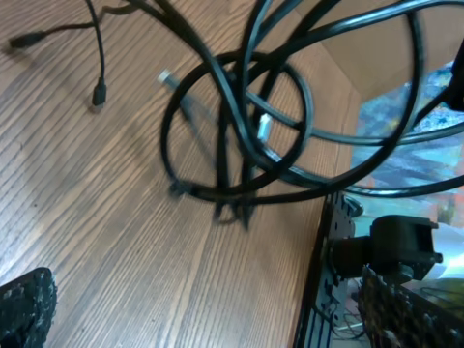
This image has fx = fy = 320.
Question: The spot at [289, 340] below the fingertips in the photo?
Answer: yes

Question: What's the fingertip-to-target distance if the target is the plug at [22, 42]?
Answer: ~359 millimeters

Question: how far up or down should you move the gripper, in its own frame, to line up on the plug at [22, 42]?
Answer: up 53 millimeters

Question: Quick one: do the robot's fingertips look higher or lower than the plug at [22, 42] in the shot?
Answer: lower

